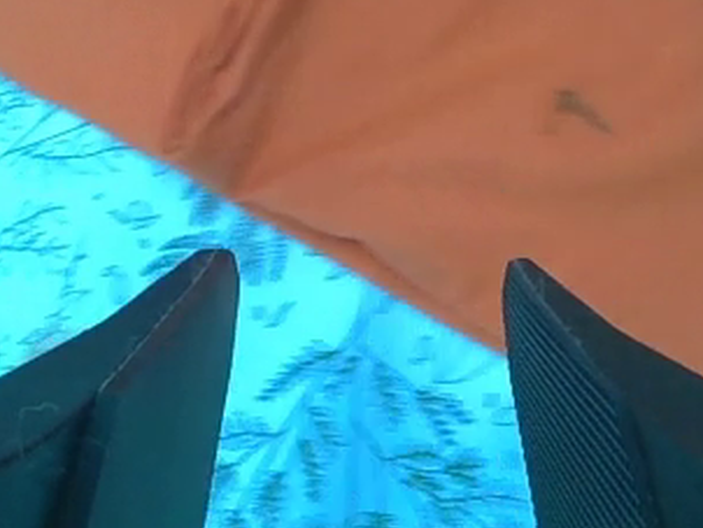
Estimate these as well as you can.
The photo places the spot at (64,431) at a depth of 7.9 cm.
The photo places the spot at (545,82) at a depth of 22.2 cm.
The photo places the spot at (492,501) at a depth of 24.6 cm.
